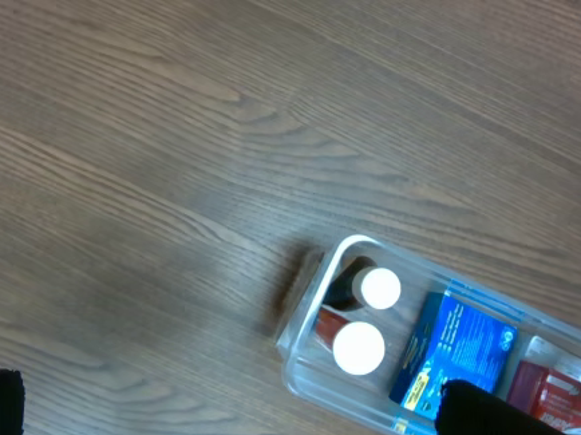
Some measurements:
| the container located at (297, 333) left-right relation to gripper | right |
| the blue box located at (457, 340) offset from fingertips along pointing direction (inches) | 9.7 |
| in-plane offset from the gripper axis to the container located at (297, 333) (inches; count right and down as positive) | (2.0, 5.2) |
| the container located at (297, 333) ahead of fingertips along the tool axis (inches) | 7.5 |
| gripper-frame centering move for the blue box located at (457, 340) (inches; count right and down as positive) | (8.2, 7.2) |
